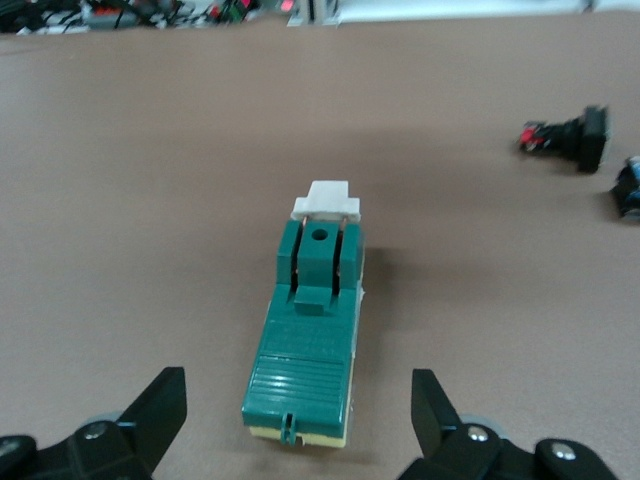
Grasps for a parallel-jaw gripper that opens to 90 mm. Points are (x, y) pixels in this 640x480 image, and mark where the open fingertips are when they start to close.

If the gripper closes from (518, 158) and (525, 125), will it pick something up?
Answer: Yes

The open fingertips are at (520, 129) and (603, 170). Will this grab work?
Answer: Yes

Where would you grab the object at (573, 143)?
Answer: [[507, 134], [611, 158]]

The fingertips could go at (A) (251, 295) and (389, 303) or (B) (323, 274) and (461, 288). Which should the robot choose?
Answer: A

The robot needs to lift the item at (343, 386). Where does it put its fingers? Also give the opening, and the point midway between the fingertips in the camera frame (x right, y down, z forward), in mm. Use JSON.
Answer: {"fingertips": [[256, 303], [379, 314]], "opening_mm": 67, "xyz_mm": [-4, 35, 208]}

